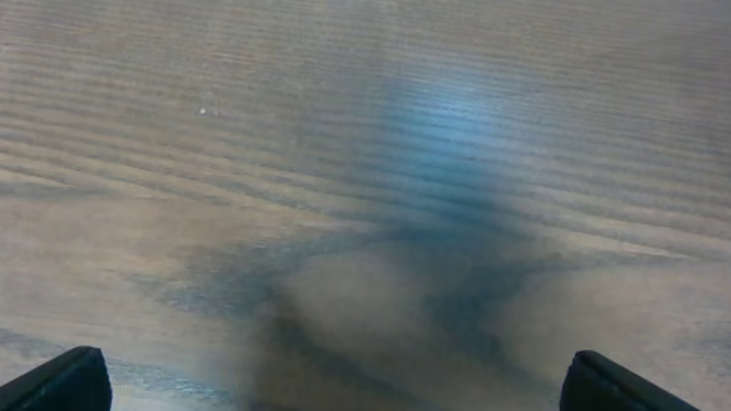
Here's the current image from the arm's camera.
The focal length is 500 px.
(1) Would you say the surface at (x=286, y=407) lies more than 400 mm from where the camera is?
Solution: No.
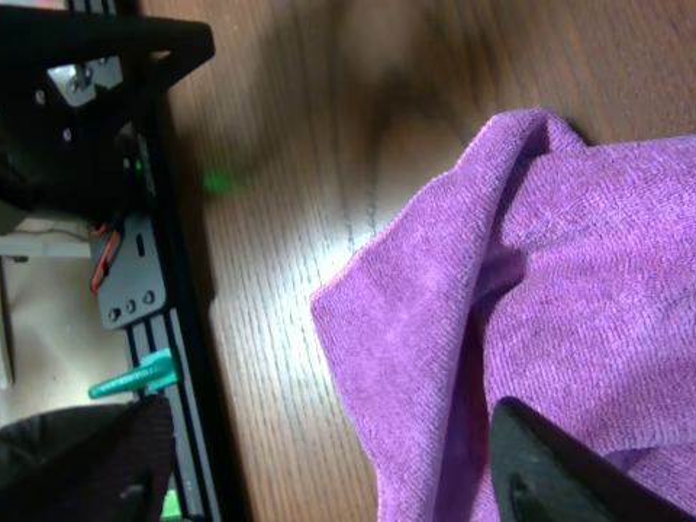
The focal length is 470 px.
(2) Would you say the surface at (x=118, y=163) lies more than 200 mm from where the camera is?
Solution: Yes.
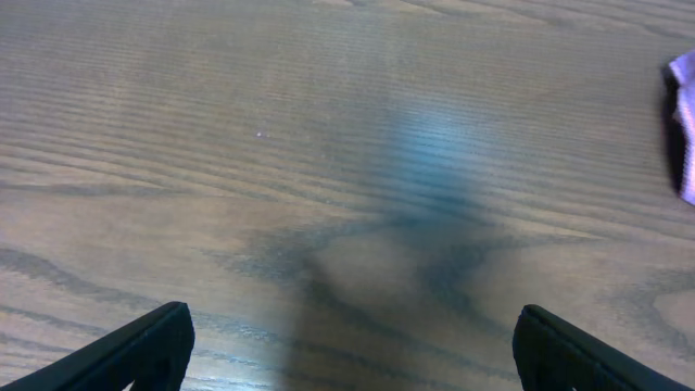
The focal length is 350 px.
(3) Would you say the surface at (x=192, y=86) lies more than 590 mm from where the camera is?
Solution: No.
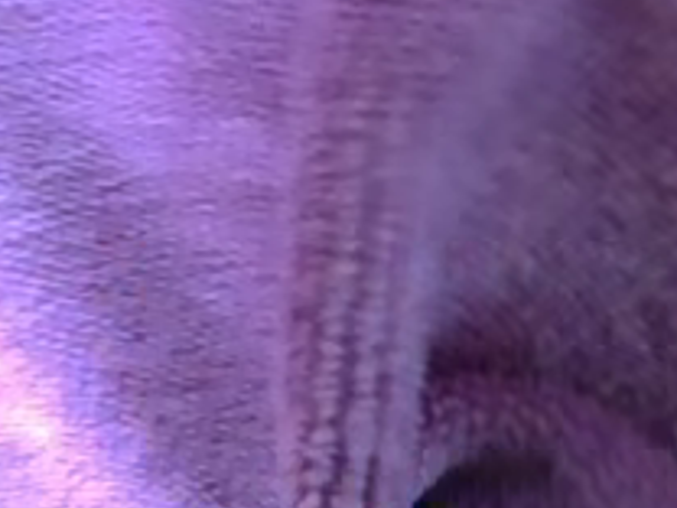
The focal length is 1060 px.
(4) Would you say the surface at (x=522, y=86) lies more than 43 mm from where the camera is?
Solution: Yes.
